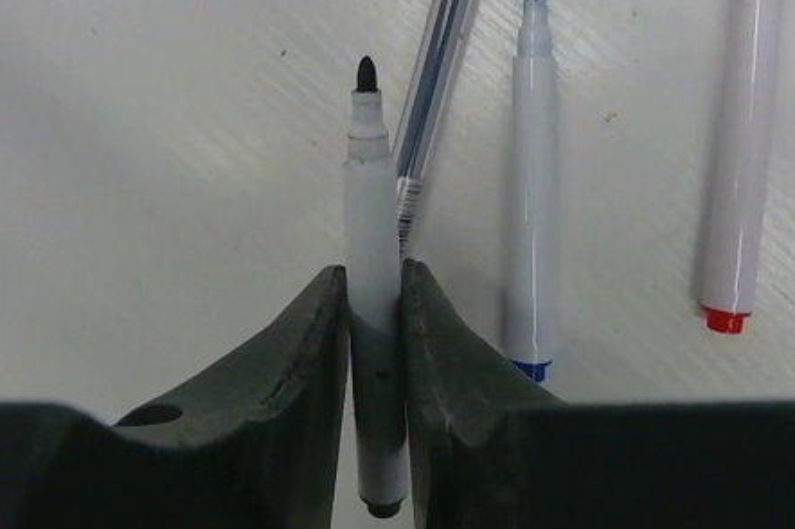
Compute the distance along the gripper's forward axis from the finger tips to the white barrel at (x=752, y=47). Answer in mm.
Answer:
Still 31 mm.
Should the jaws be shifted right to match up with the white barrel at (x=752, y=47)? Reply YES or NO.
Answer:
YES
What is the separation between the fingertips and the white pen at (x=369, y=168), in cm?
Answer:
About 3.7 cm.
